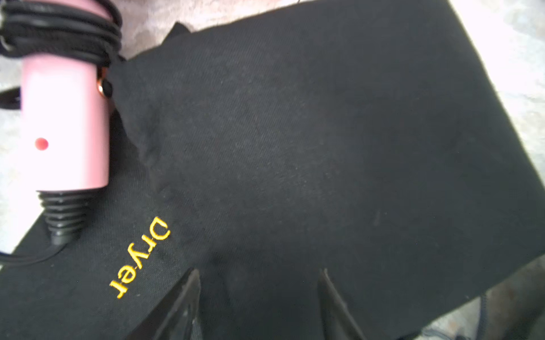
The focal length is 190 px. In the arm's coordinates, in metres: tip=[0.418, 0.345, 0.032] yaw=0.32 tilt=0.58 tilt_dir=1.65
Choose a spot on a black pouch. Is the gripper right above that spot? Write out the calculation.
Black pouch: pixel (320, 132)
Spot straight below the gripper: (257, 266)
Error right in the image ≈ 0.038 m
Error up in the image ≈ 0.075 m
Image right, in the arm's axes = (cos(yaw), sin(yaw)) = (cos(0.32), sin(0.32)) = (0.949, 0.315)
Image up, in the arm's axes = (-sin(yaw), cos(yaw)) = (-0.315, 0.949)
Move = error right × image right + error up × image up = 0.038 × (0.949, 0.315) + 0.075 × (-0.315, 0.949) = (0.012, 0.083) m
Goal = tip + move = (0.418, 0.345) + (0.012, 0.083) = (0.430, 0.428) m
Distance to move = √(0.012² + 0.083²) = 0.084 m
Lined up (within 0.02 m)? 0.084 ≥ 0.02, so no
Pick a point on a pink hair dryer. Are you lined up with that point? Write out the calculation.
Pink hair dryer: pixel (65, 34)
Spot straight below the gripper: (257, 266)
Error right in the image ≈ -0.093 m
Error up in the image ≈ 0.107 m
Image right, in the arm's axes = (cos(yaw), sin(yaw)) = (cos(0.32), sin(0.32)) = (0.949, 0.315)
Image up, in the arm's axes = (-sin(yaw), cos(yaw)) = (-0.315, 0.949)
Move = error right × image right + error up × image up = -0.093 × (0.949, 0.315) + 0.107 × (-0.315, 0.949) = (-0.122, 0.072) m
Goal = tip + move = (0.418, 0.345) + (-0.122, 0.072) = (0.296, 0.417) m
Distance to move = √((-0.122)² + 0.072²) = 0.142 m
Lined up (within 0.02 m)? 0.142 ≥ 0.02, so no
